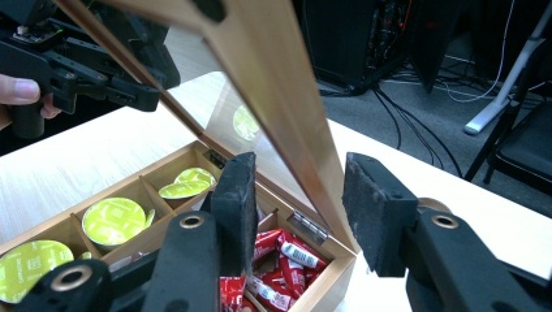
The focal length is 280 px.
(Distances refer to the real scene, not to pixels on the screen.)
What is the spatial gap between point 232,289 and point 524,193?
1.428 meters

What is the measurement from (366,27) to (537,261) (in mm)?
1488

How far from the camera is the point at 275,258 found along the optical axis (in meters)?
0.256

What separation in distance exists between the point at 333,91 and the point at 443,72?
2.773 ft

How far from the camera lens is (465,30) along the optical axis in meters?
1.824

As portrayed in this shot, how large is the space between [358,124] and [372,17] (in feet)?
1.852

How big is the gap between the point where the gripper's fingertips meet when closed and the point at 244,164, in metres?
0.028

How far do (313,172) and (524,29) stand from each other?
6.829 feet

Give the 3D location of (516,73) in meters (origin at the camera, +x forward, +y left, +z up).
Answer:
(1.480, -1.275, 0.440)

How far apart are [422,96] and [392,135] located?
1.607ft

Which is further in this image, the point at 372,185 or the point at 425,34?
the point at 425,34

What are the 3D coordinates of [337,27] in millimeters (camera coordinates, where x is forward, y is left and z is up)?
(1581, -354, 725)

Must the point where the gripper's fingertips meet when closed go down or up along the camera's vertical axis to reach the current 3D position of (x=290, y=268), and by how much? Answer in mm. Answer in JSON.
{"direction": "down", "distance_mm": 86}

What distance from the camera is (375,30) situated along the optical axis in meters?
1.631

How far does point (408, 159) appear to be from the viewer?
41.9cm

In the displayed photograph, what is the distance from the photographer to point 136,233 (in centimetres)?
27.0

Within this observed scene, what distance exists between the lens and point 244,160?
3.79 inches

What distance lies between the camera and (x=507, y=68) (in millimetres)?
1699

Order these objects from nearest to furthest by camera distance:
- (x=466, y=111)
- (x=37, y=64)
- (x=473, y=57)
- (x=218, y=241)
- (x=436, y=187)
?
(x=218, y=241), (x=37, y=64), (x=436, y=187), (x=466, y=111), (x=473, y=57)

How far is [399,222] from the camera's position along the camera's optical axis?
0.073 meters

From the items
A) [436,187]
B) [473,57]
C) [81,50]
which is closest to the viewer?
[81,50]

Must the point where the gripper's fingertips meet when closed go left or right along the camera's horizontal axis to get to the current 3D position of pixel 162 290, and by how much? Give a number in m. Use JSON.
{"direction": "left", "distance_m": 0.029}

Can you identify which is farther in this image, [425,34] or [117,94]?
[425,34]

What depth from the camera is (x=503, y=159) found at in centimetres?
74.5

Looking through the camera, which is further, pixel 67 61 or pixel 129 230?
pixel 129 230

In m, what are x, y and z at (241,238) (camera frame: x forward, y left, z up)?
(0.073, 0.009, -0.021)

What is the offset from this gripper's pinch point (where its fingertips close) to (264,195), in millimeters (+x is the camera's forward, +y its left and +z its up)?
(158, 18, -29)
